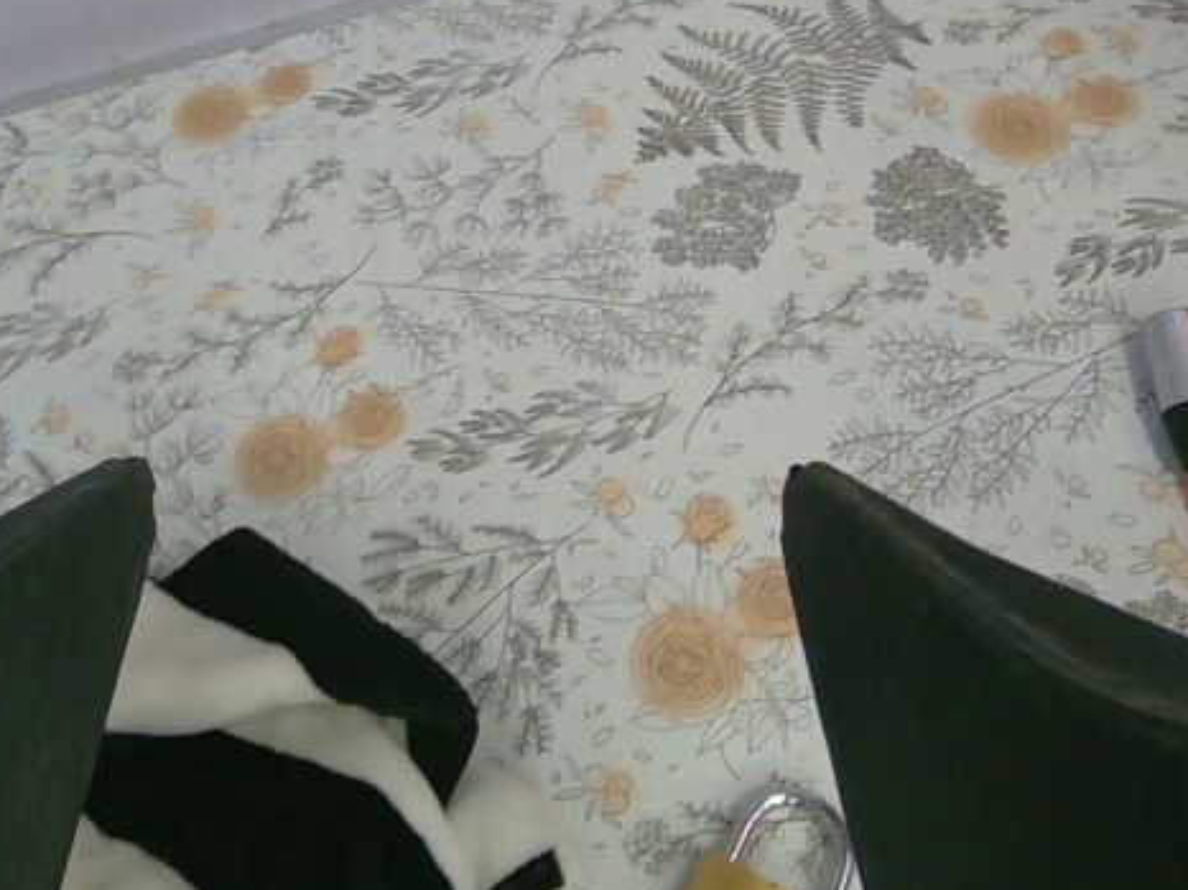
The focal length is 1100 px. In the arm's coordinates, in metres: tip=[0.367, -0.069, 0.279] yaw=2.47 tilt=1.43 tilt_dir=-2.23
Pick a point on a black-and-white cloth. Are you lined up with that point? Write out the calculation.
Black-and-white cloth: at (294, 817)
Where the gripper would land if it went straight down: (581, 809)
Gap right in the image ~ -0.084 m
Gap up in the image ~ -0.009 m
Image right, in the arm's axes = (cos(yaw), sin(yaw)) = (cos(2.47), sin(2.47)) = (-0.783, 0.622)
Image up, in the arm's axes = (-sin(yaw), cos(yaw)) = (-0.622, -0.783)
Move = gap right * image right + gap up * image up = -0.084 * (-0.783, 0.622) + (-0.009) * (-0.622, -0.783) = (0.071, -0.045) m
New position = tip + move = (0.367, -0.069) + (0.071, -0.045) = (0.438, -0.114) m
Distance to move = sqrt(0.071**2 + (-0.045)**2) = 0.084 m
Lined up (within 0.02 m)? 0.084 >= 0.02, so no
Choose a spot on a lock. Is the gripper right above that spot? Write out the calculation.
Lock: at (730, 886)
Where the gripper would land if it went straight down: (581, 809)
Gap right in the image ~ 0.046 m
Gap up in the image ~ -0.026 m
Image right, in the arm's axes = (cos(yaw), sin(yaw)) = (cos(2.47), sin(2.47)) = (-0.783, 0.622)
Image up, in the arm's axes = (-sin(yaw), cos(yaw)) = (-0.622, -0.783)
Move = gap right * image right + gap up * image up = 0.046 * (-0.783, 0.622) + (-0.026) * (-0.622, -0.783) = (-0.020, 0.049) m
New position = tip + move = (0.367, -0.069) + (-0.020, 0.049) = (0.347, -0.020) m
Distance to move = sqrt((-0.020)**2 + 0.049**2) = 0.053 m
Lined up (within 0.02 m)? 0.053 >= 0.02, so no
